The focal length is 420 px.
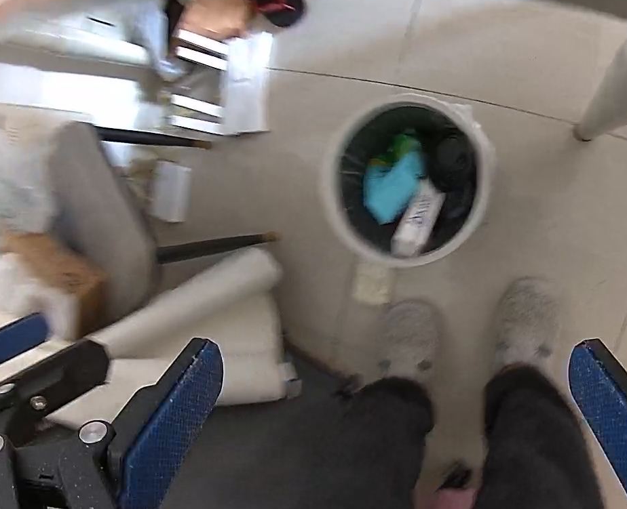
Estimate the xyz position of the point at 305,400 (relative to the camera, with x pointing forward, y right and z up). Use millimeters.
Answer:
(895, -28, -326)

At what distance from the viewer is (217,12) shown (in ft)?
3.028

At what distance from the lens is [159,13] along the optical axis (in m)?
0.884

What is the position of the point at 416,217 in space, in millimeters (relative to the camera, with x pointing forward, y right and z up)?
(560, 142, 51)

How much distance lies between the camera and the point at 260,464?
660 mm

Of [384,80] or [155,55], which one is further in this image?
[155,55]

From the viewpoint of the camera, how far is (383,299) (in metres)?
0.900

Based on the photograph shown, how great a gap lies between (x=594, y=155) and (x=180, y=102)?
91.5cm

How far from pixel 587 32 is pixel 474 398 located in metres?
0.815

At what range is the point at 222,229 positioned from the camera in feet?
3.647

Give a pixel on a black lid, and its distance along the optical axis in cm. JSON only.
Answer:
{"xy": [457, 164], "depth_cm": 56.7}

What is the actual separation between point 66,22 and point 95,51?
0.119 meters

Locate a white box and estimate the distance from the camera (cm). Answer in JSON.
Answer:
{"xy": [418, 218], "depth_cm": 55.9}

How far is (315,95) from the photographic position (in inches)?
36.38

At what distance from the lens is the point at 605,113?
39.8 centimetres

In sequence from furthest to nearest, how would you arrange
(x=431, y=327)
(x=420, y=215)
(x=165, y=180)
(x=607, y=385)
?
1. (x=165, y=180)
2. (x=431, y=327)
3. (x=420, y=215)
4. (x=607, y=385)

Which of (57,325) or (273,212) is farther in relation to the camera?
(273,212)

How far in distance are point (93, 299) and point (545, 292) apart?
83.1cm

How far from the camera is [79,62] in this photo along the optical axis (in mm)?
872
